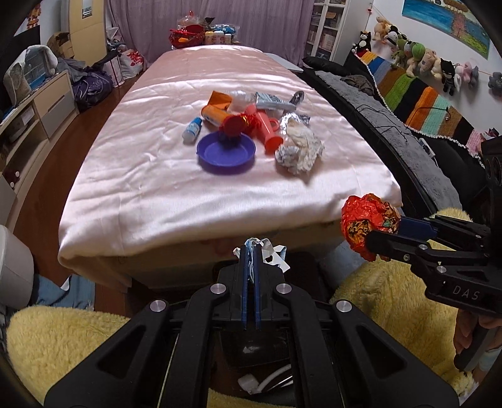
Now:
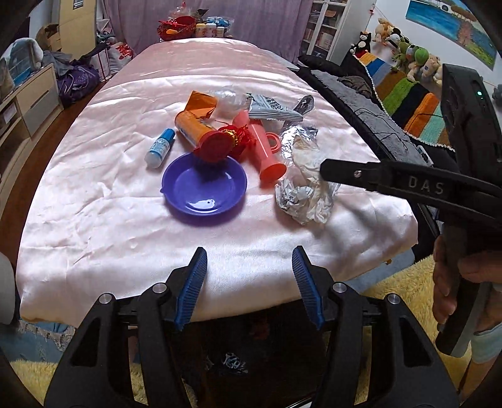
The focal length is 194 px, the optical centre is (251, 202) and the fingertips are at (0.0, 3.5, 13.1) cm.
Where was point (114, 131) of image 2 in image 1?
[151, 120]
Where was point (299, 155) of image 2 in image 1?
[290, 130]
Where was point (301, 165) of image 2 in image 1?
[291, 134]
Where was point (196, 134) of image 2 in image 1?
[220, 118]
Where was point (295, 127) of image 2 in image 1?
[290, 114]
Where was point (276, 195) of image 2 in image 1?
[276, 156]
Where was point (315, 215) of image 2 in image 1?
[302, 166]
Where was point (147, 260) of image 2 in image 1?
[187, 194]
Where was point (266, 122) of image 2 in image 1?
[269, 111]
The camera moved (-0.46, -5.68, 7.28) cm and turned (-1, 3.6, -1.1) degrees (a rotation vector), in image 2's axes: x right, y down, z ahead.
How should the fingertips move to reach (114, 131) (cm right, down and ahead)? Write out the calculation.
Same point in image 1: (151, 120)
Lens distortion: too large to triangulate
Depth by eye ≈ 20.6 cm
Right of the camera ≈ -19.0 cm
Down from the camera ≈ -9.8 cm
Offset = (right, down, depth) − fingertips = (-19.0, -9.8, 20.6) − (0.0, 3.5, 13.1) = (-19.0, -13.3, 7.5) cm
Would the fingertips close on that exact spot? no
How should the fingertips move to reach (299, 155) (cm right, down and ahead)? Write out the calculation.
Same point in image 1: (290, 130)
Lens distortion: too large to triangulate
Depth by eye ≈ 17.1 cm
Right of the camera ≈ 4.4 cm
Down from the camera ≈ -4.3 cm
Offset = (right, down, depth) − fingertips = (4.4, -4.3, 17.1) − (0.0, 3.5, 13.1) = (4.4, -7.8, 4.0) cm
Would the fingertips close on that exact spot? no
